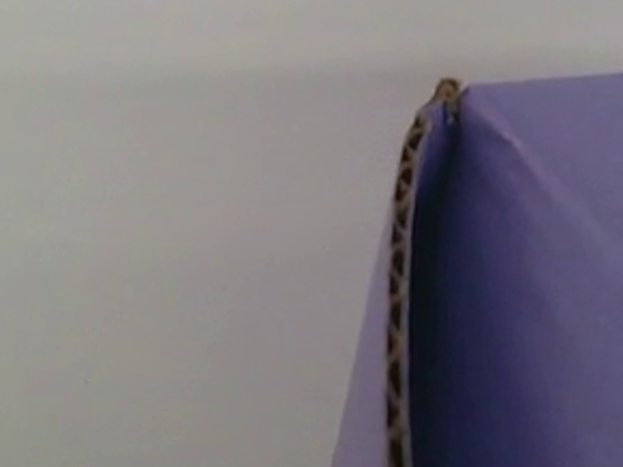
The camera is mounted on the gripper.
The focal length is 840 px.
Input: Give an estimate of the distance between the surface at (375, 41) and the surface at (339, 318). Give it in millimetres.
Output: 127
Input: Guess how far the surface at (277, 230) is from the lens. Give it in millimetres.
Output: 290
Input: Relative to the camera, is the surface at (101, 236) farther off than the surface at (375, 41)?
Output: no
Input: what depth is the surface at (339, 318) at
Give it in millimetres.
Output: 277
